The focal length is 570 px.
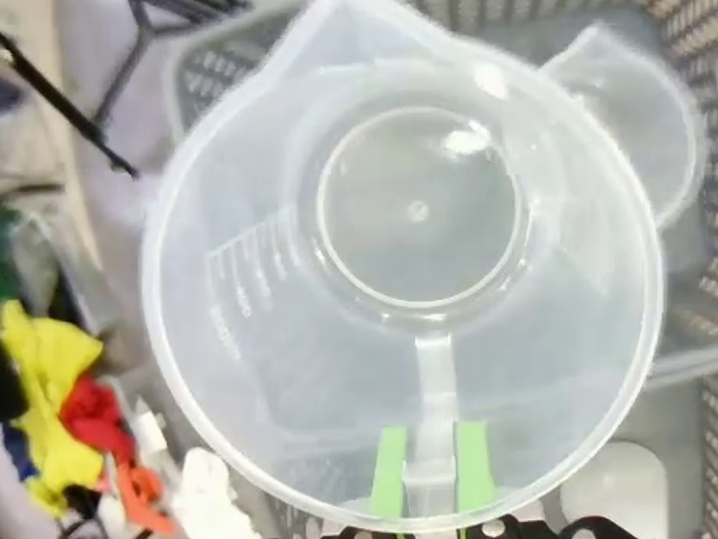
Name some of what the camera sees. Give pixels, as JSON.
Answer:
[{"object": "beaker", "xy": [412, 238]}]

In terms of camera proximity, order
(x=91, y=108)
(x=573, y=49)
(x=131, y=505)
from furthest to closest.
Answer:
(x=91, y=108) → (x=131, y=505) → (x=573, y=49)

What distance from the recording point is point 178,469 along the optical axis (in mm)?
1439

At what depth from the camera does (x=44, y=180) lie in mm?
1467

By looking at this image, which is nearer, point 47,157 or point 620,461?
point 620,461

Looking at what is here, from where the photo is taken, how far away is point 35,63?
1.464m

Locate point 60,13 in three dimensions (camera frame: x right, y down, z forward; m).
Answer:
(-0.901, -0.782, 1.428)

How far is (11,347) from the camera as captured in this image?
1.281m

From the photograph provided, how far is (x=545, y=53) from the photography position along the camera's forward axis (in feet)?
1.155

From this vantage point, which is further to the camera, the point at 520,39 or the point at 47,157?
the point at 47,157

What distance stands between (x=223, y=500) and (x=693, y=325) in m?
1.397

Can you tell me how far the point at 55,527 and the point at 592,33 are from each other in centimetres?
212.4

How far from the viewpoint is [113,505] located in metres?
1.350

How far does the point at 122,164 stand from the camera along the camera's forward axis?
1367mm

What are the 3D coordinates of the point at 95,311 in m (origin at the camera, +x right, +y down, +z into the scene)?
(-0.701, 0.103, 1.400)

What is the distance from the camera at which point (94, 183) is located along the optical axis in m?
1.451

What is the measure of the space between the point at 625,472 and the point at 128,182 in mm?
1396

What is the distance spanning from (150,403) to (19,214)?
63.8 cm
